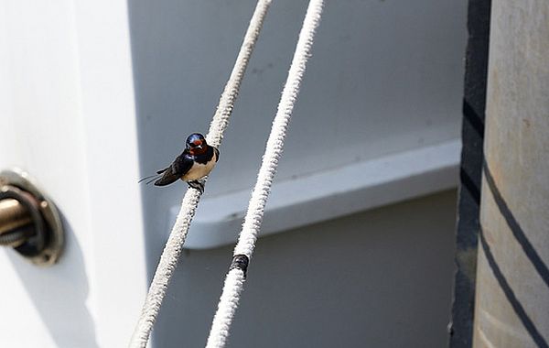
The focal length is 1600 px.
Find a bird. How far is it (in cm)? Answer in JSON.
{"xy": [188, 164], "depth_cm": 258.7}
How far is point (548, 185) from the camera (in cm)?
273.2
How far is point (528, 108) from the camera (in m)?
2.75
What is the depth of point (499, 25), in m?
2.84
